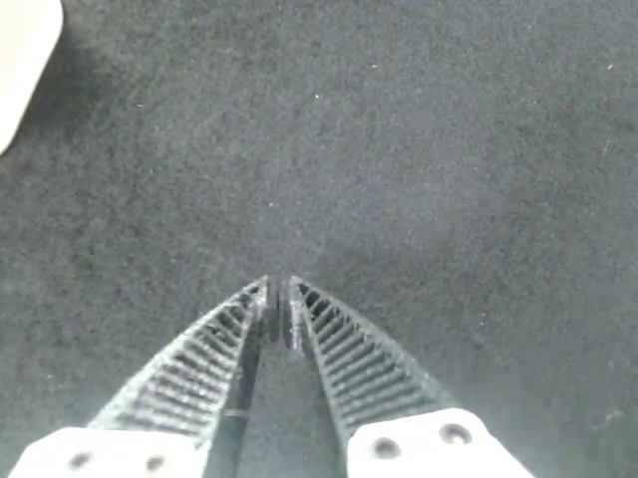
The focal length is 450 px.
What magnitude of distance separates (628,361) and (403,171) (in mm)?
122

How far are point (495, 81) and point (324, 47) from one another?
0.222 feet

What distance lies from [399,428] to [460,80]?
0.14 m

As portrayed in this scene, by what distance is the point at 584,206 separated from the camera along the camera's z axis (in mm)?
182

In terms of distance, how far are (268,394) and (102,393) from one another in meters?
0.06

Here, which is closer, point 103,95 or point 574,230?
point 103,95

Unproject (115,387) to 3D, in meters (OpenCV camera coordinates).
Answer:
(-0.066, 0.052, 0.151)

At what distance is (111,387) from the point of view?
151mm

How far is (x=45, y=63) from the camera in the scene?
14.4 cm

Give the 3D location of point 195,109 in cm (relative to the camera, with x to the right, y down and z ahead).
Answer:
(-4.0, -4.2, 15.6)

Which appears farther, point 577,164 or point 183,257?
point 577,164

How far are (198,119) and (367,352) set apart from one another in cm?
10.0

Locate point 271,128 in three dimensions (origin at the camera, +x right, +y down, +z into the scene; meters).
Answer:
(-0.015, -0.037, 0.160)

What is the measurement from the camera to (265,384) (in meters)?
0.15

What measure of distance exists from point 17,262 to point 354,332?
0.11m

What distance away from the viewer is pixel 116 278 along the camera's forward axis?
152mm

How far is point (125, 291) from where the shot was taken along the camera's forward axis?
0.15 metres

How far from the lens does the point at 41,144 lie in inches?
5.83

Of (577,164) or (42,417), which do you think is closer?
(42,417)

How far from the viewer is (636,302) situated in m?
0.18

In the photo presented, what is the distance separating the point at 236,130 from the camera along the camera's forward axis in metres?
0.16
